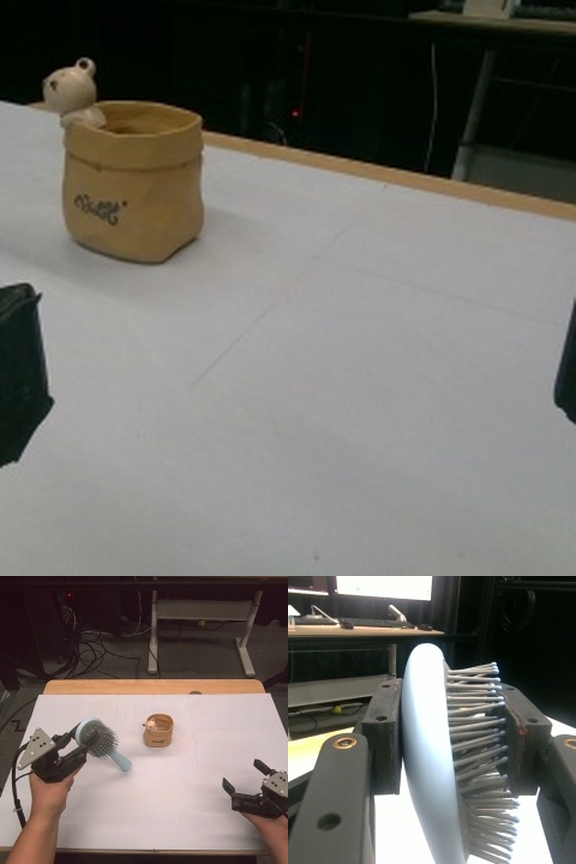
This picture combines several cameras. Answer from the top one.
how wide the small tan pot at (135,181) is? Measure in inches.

roughly 3.1 in

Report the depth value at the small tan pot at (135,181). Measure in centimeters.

roughly 27.8 cm

